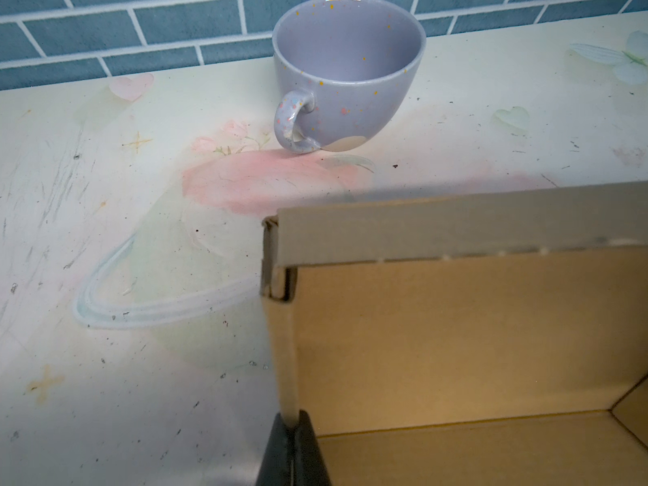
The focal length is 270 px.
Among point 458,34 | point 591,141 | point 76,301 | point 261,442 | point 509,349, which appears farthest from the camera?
point 458,34

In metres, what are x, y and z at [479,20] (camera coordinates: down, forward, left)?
(-0.283, 0.432, -0.208)

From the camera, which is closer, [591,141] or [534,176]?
[534,176]

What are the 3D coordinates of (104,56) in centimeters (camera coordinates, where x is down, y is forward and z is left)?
(-22.4, 33.6, 28.3)

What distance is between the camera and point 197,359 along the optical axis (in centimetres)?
17.6

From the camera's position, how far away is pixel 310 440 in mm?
74

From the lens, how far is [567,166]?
292mm

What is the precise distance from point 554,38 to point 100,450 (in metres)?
0.605

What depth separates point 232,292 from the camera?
202 millimetres

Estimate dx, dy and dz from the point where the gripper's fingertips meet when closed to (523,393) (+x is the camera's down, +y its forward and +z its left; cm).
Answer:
(1.5, 6.1, -11.5)

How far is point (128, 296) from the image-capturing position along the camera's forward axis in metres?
0.193

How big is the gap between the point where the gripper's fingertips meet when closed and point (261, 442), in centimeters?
9.3

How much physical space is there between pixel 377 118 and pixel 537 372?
0.621 feet

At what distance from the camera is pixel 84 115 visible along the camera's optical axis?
28.8cm

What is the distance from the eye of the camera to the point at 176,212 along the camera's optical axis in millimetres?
234

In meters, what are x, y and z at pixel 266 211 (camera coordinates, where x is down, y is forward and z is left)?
(-0.025, 0.241, 0.053)

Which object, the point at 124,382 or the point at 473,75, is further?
the point at 473,75

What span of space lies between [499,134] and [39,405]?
44.4 centimetres

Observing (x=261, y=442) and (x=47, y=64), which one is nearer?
(x=261, y=442)

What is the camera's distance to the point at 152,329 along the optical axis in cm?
18.3

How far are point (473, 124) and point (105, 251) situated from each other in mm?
372

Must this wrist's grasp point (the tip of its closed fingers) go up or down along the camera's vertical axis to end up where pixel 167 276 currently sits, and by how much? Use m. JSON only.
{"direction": "up", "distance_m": 0.033}

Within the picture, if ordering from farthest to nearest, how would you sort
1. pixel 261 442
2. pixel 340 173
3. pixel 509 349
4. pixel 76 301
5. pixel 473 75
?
pixel 473 75
pixel 340 173
pixel 76 301
pixel 261 442
pixel 509 349

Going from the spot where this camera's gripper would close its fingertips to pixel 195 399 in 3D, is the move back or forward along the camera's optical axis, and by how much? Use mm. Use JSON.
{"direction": "forward", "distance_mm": 75}

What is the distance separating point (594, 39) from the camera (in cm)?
40.2

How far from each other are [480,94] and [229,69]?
0.954 feet

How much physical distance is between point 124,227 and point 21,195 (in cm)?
11.8
